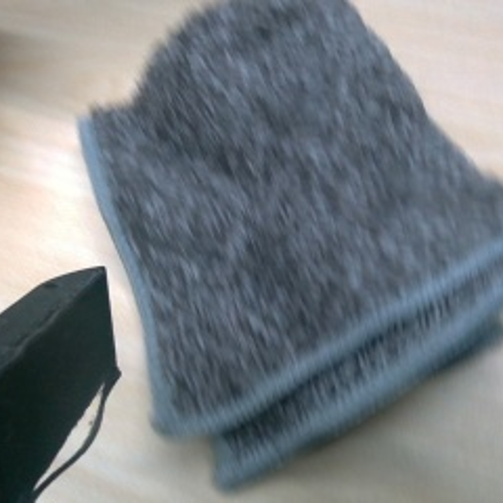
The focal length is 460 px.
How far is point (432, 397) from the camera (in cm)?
13.2
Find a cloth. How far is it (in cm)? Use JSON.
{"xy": [302, 221], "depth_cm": 13.1}
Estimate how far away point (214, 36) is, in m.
0.169
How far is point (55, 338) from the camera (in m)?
0.070
